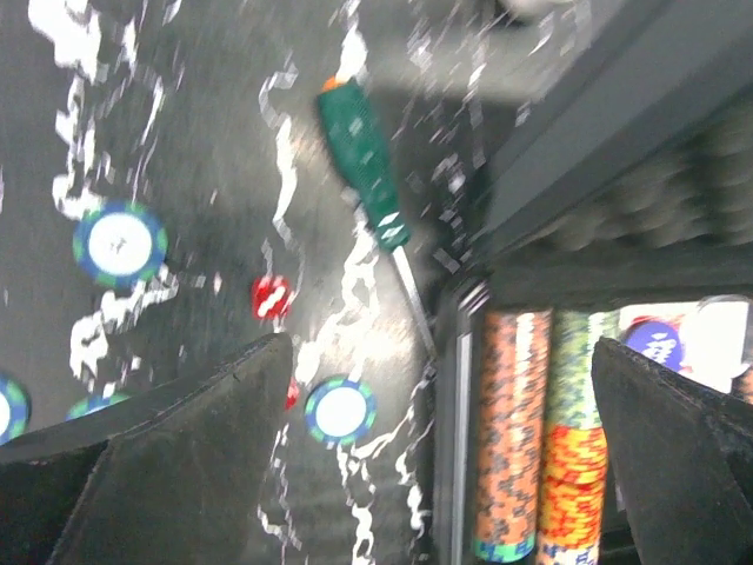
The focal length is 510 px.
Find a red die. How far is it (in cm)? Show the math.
Location: (271, 297)
Endpoints: (271, 274), (271, 320)
Size in pixels = 320 − 274 = 46 px
Real size ≈ 2.5 cm
Depth = focal length × real size / size in pixels = 510 × 2.5 / 46 = 27.7 cm
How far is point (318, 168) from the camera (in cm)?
26.7
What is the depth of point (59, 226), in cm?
23.7
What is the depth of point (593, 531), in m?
0.304
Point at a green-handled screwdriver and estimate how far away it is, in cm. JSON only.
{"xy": [364, 165], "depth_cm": 25.1}
